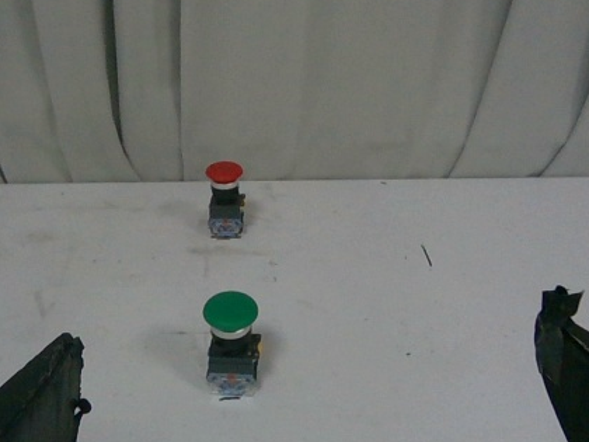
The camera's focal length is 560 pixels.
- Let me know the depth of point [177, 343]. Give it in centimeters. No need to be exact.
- about 46 cm
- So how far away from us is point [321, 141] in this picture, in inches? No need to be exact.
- about 26 in
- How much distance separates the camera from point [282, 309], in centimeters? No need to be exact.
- about 50 cm
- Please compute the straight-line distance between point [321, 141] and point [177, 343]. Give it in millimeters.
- about 313 mm
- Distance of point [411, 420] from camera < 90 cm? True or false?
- true
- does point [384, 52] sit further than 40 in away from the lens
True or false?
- false
